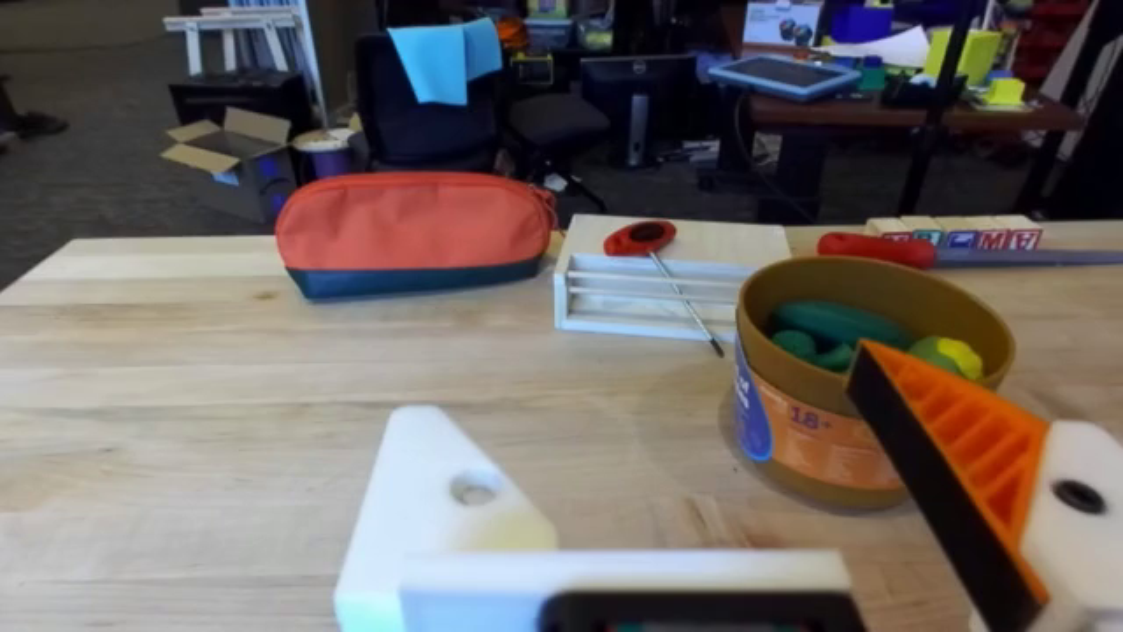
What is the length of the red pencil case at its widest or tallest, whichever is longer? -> 24.0 cm.
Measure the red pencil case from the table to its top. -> 9.1 cm.
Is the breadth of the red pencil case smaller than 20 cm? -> Yep.
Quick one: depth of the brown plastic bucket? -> 34.0 cm.
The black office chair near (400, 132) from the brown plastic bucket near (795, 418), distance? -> 192.8 cm.
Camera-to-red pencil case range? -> 54.8 cm.
